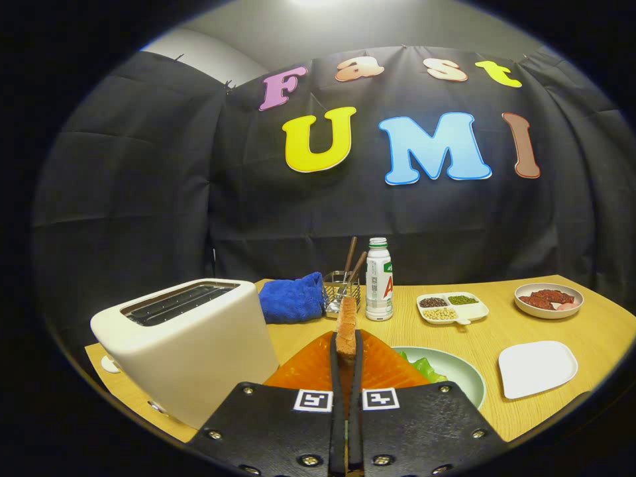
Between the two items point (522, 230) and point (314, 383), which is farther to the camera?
point (522, 230)

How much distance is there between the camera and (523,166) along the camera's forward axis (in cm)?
44.3

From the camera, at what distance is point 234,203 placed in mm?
917

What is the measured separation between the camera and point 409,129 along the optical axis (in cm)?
60.0

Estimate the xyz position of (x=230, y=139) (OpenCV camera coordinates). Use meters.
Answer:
(-0.447, -0.556, 0.906)

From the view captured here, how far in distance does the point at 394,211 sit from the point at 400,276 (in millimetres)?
244

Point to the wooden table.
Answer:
(601, 324)

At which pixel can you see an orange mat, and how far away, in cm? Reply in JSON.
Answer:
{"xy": [381, 368], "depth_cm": 8.4}

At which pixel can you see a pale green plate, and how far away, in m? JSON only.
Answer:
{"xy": [459, 373], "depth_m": 0.187}

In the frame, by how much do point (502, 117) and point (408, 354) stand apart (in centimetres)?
90.1

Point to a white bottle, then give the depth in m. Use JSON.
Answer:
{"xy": [378, 279], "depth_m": 0.428}

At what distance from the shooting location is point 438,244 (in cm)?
60.0

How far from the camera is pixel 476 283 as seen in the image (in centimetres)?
56.3

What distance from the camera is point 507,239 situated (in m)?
0.507

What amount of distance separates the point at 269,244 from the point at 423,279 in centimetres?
59.5

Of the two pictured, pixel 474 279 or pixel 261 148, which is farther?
pixel 261 148

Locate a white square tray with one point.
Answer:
(536, 368)

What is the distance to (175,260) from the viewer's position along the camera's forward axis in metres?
0.821

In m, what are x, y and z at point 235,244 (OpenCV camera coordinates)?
(-0.378, 0.029, 0.940)

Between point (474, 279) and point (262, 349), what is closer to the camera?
point (262, 349)

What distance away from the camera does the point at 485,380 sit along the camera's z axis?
0.168m

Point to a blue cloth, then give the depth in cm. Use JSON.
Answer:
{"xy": [293, 298], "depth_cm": 48.7}

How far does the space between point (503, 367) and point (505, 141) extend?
76.8 centimetres
